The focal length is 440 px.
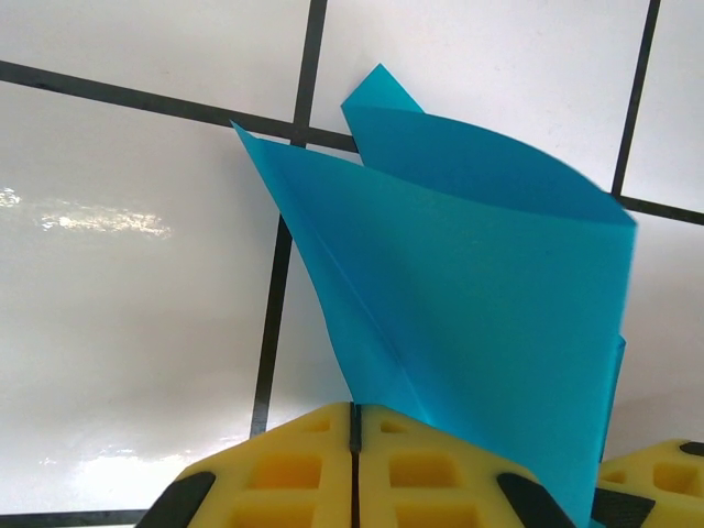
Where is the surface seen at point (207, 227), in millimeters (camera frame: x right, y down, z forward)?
(-34, -9, 104)

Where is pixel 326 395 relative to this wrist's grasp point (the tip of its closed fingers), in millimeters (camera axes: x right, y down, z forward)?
(-8, 1, 24)

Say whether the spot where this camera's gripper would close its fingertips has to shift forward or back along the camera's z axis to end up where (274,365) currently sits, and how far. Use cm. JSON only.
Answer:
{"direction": "forward", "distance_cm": 1.9}

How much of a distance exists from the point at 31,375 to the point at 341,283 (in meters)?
0.07

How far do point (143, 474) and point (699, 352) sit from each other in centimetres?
18.3

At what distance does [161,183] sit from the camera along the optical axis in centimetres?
10.0

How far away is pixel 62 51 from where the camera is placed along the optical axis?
91mm

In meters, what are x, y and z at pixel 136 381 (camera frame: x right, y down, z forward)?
(-0.051, 0.028, 0.104)

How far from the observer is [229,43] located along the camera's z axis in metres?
0.10

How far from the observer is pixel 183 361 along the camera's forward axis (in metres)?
0.11

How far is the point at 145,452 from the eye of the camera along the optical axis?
106mm

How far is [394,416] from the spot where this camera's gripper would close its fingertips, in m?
0.01

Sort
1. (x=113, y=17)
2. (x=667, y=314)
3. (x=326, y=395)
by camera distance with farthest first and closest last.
(x=667, y=314)
(x=326, y=395)
(x=113, y=17)

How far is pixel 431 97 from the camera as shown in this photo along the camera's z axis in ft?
0.38

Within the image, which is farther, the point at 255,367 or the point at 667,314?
the point at 667,314

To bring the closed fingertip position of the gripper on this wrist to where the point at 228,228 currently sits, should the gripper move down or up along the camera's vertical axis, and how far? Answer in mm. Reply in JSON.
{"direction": "up", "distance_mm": 43}

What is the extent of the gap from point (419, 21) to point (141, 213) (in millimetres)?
84

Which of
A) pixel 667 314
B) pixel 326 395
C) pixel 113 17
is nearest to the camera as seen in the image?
pixel 113 17

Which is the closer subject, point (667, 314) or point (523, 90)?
point (523, 90)

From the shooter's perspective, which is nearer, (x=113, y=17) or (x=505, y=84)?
(x=113, y=17)

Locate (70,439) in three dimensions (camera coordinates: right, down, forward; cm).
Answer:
(-6.6, 4.1, 10.1)

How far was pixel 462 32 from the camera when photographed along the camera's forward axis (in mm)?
115

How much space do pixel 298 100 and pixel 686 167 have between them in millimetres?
128

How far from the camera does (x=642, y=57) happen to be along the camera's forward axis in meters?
0.13

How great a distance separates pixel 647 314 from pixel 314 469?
0.13 m

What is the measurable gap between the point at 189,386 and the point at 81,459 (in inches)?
1.16

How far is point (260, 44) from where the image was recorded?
0.10 meters
